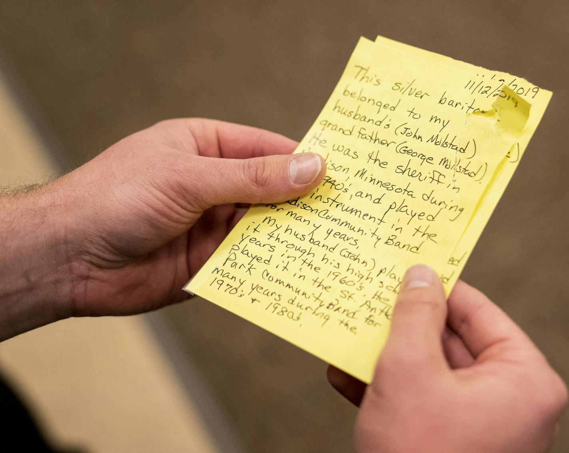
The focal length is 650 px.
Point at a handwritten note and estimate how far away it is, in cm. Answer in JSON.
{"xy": [378, 201], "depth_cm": 32.3}
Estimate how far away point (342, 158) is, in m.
0.339
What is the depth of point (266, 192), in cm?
33.3
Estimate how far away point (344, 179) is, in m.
0.333
